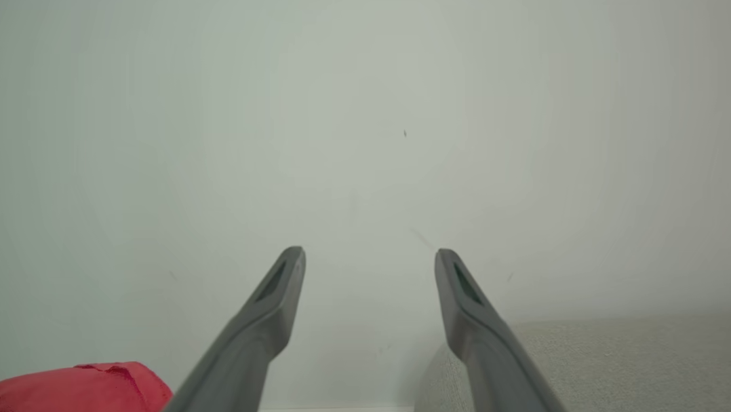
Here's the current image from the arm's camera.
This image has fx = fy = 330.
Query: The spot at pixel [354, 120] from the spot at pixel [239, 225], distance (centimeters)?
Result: 25.6 cm.
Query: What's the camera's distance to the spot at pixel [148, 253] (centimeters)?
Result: 57.3 cm.
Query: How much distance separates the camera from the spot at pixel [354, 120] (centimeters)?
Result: 51.7 cm.
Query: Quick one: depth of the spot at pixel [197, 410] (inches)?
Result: 2.2 in.
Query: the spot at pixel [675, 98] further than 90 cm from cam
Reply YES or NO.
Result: NO.
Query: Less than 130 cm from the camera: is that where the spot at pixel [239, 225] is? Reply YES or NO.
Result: YES.
